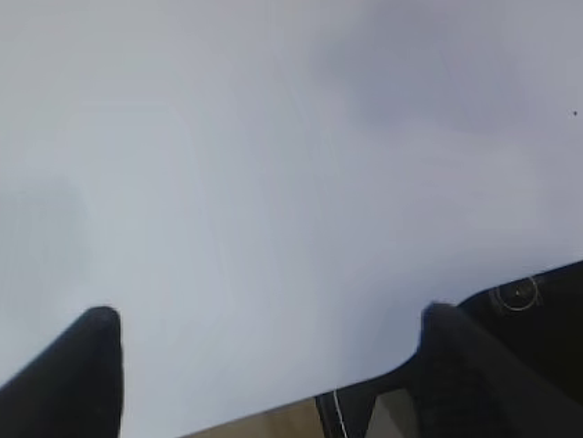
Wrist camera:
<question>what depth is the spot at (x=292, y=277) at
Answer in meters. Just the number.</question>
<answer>0.344</answer>
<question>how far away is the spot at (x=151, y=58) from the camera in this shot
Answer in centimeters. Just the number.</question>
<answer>34.2</answer>
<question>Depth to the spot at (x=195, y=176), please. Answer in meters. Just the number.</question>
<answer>0.343</answer>
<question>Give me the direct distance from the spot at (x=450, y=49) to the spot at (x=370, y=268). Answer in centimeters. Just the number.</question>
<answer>11.8</answer>
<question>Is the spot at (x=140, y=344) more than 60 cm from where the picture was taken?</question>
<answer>No.</answer>
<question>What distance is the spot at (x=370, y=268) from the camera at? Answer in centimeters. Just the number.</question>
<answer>34.5</answer>
